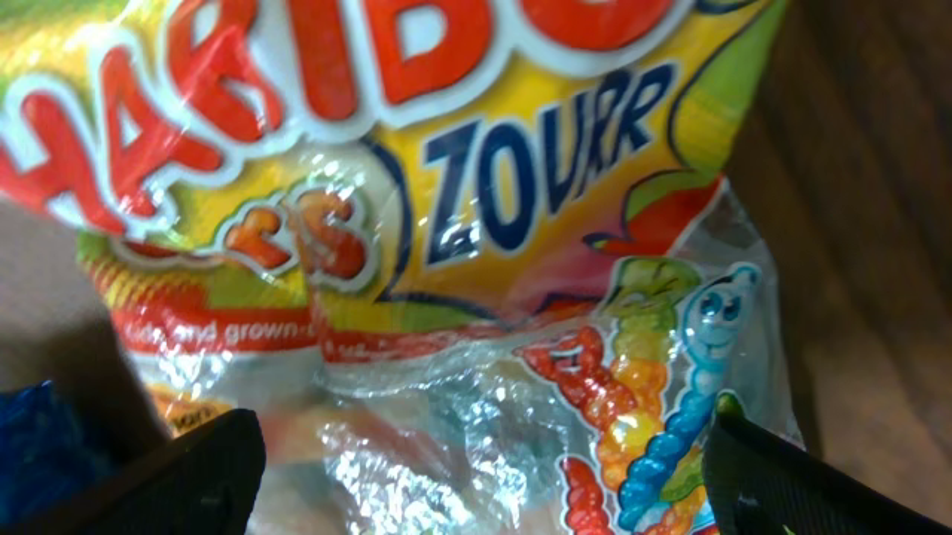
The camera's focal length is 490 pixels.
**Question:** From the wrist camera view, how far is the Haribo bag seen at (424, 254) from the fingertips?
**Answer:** approx 4.2cm

